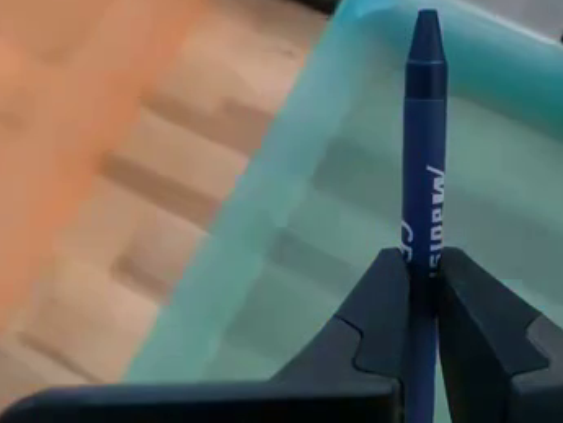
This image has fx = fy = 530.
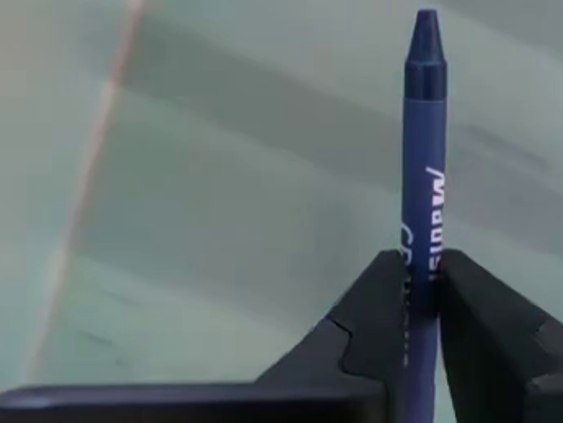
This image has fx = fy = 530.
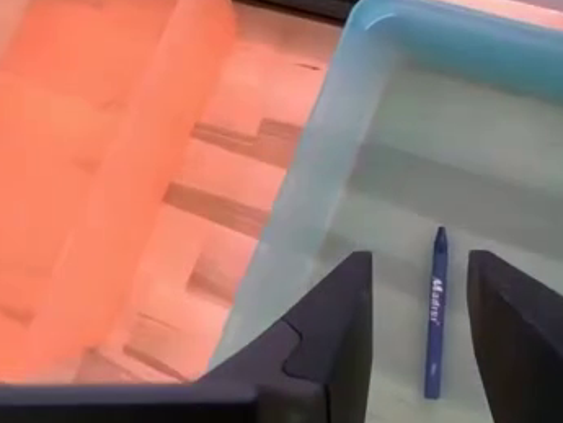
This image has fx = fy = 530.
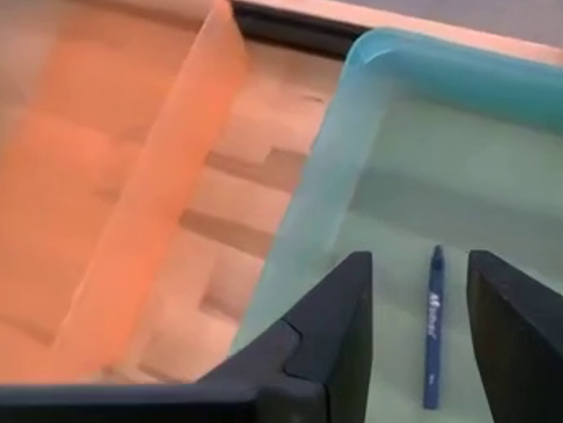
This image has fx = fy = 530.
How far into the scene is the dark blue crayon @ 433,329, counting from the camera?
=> It's roughly 289 millimetres from the lens.
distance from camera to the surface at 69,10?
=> It's 451 millimetres away.
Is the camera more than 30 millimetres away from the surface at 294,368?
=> Yes
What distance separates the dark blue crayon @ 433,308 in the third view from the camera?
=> Around 273 millimetres.
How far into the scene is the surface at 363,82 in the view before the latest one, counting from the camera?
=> The surface at 363,82 in the view before the latest one sits about 295 millimetres away.
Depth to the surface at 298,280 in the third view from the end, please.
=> 136 millimetres from the camera.
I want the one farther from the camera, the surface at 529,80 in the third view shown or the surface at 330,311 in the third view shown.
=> The more distant is the surface at 529,80 in the third view shown.
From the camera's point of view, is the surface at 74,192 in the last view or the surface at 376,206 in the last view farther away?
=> I'd go with the surface at 74,192 in the last view.
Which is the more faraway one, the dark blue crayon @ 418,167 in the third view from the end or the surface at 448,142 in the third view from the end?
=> My answer is the surface at 448,142 in the third view from the end.
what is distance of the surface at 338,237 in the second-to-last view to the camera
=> The camera is 303 millimetres from the surface at 338,237 in the second-to-last view.
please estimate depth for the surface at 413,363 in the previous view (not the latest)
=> Depth: 277 millimetres.
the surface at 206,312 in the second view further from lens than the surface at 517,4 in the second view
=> Yes
